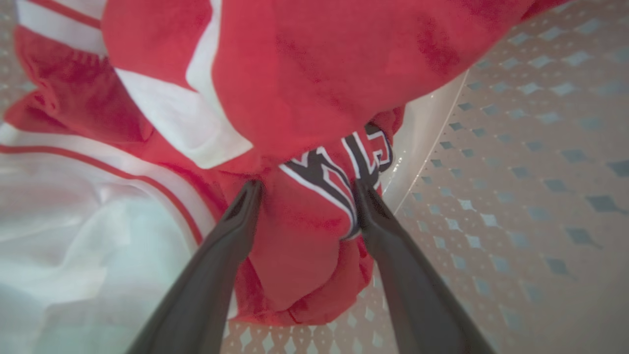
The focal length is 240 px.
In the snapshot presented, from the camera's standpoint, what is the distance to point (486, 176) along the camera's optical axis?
4.08 inches

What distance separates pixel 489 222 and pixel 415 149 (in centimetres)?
6.1

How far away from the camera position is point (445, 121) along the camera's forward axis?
0.435 feet

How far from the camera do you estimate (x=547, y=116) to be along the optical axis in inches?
3.37

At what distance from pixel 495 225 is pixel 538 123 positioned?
42 millimetres

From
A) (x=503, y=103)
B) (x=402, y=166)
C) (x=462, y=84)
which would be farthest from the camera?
(x=402, y=166)

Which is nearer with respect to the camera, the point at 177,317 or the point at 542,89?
the point at 177,317

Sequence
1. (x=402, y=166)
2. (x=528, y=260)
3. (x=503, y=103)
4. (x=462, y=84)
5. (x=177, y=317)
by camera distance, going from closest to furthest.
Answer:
(x=177, y=317)
(x=528, y=260)
(x=503, y=103)
(x=462, y=84)
(x=402, y=166)

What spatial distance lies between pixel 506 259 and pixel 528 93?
6.7 cm

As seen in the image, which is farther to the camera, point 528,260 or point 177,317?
point 528,260

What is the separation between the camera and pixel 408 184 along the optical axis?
148 mm

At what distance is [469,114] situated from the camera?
11.9 centimetres

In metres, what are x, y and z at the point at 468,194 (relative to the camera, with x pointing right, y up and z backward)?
(0.071, -0.012, -0.110)

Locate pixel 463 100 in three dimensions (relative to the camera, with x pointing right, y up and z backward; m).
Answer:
(0.077, 0.036, -0.123)

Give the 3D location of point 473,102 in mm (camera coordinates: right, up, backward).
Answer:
(79, 33, -118)

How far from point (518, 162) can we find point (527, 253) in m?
0.04

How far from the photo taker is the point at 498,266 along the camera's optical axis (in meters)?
0.09

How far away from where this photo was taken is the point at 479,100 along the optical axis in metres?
0.12

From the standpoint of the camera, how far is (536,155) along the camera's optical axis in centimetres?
8.7

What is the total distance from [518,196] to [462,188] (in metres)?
0.03

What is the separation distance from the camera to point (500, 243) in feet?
0.30

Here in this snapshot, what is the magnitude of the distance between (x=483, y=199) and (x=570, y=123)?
0.04m

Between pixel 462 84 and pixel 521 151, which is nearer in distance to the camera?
pixel 521 151
